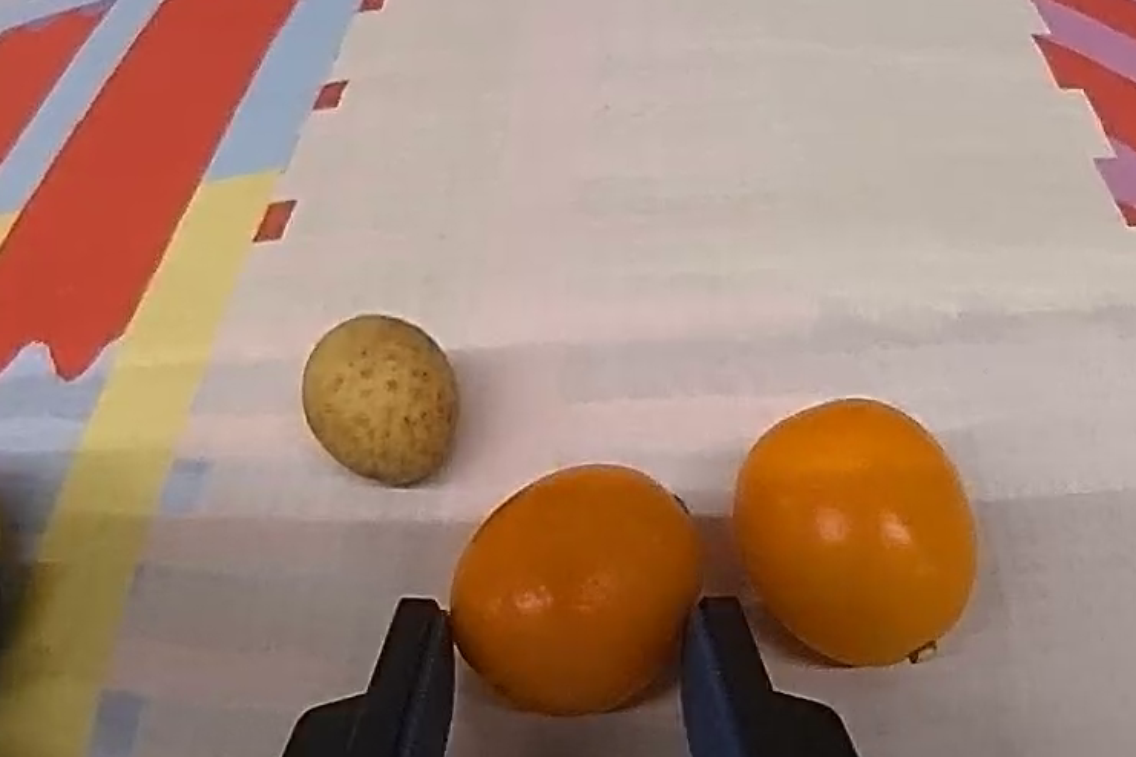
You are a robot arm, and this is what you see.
<question>The small speckled tan fruit at (385,399) — how wide is it in reality, in millimetres? No need to be exact. Answer in JSON.</question>
<answer>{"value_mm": 26}</answer>
